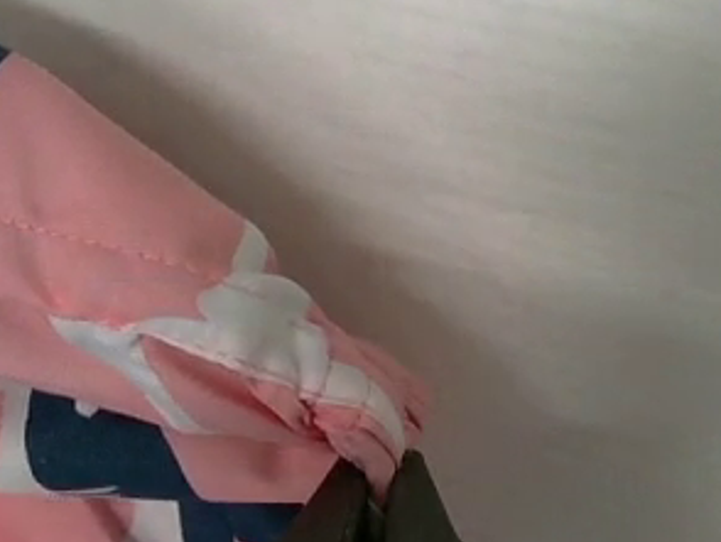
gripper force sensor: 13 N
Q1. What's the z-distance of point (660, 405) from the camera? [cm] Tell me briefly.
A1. Judging by eye, point (660, 405) is 16.0 cm from the camera.

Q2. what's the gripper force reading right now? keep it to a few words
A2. it's 13 N

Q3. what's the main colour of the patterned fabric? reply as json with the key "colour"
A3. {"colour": "pink"}

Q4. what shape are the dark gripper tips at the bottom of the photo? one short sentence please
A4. they're tapered, narrowing towards the top.

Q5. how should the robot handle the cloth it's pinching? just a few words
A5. grip firmly, lift slowly, don't yank

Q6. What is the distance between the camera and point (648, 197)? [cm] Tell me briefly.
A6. The depth of point (648, 197) is 15.1 cm.

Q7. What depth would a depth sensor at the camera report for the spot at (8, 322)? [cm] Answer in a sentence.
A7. The distance from the camera to the spot at (8, 322) is 14.4 cm.

